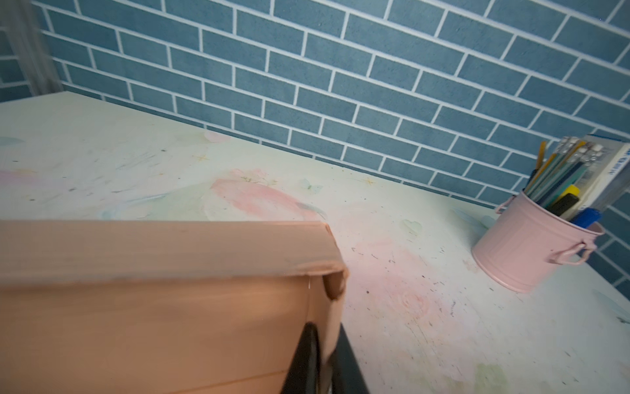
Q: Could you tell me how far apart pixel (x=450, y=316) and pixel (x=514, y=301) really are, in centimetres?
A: Estimated: 12.8 cm.
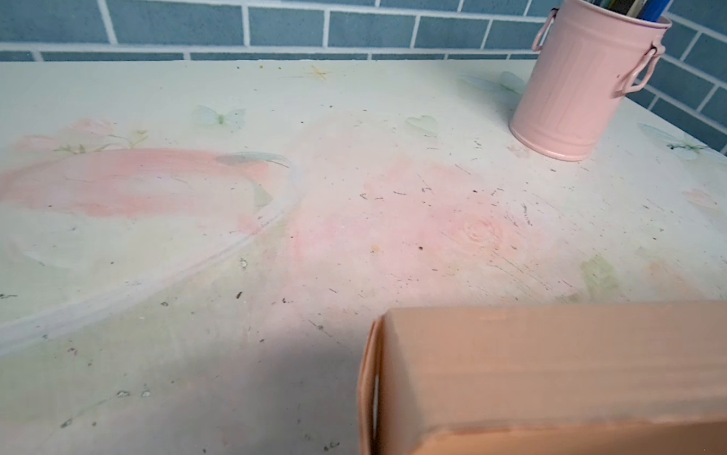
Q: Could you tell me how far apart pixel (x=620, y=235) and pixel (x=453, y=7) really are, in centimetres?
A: Estimated: 37.2 cm.
